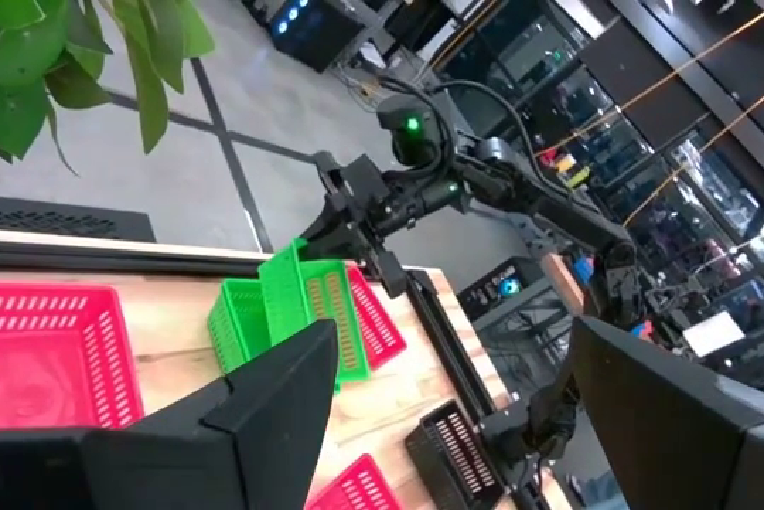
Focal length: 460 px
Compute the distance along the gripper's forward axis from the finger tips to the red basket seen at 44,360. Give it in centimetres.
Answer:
Around 23.9 cm
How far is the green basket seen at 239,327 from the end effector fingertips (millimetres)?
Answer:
Around 432 mm
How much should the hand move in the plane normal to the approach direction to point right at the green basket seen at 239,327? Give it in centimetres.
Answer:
Left: 19.7 cm / down: 18.1 cm
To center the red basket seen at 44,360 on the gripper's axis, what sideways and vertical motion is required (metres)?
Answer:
Left: 0.327 m / down: 0.159 m
